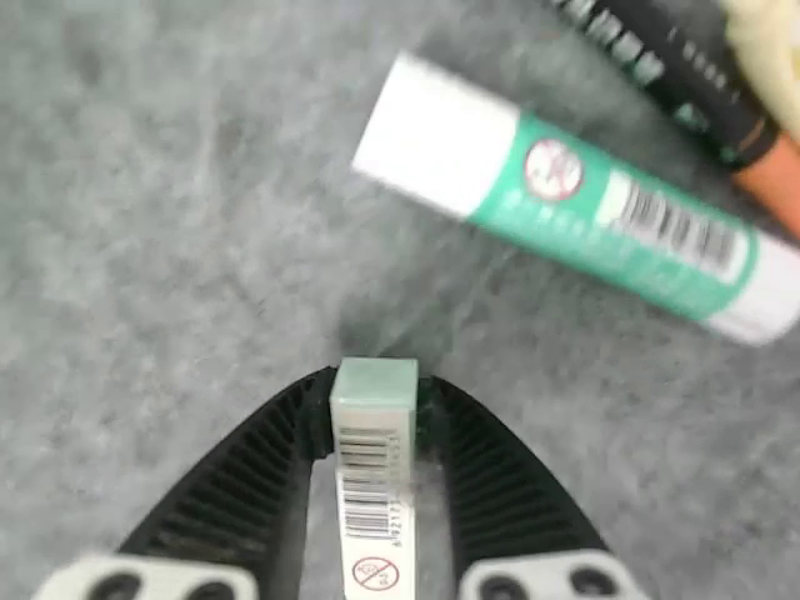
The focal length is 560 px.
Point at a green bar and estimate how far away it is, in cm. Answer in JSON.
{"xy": [373, 400], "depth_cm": 10.8}
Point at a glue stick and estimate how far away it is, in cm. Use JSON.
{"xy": [575, 206], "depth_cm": 9.4}
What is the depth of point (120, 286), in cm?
11.9
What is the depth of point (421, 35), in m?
0.101
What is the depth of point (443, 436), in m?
0.110
